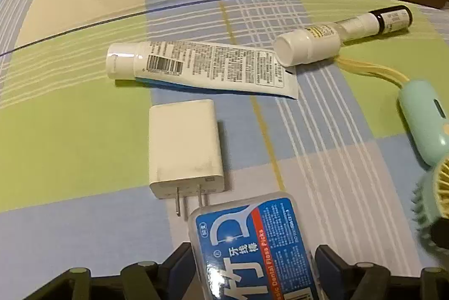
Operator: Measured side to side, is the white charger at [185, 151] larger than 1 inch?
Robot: yes
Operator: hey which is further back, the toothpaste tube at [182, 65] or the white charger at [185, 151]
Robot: The toothpaste tube is the more distant one.
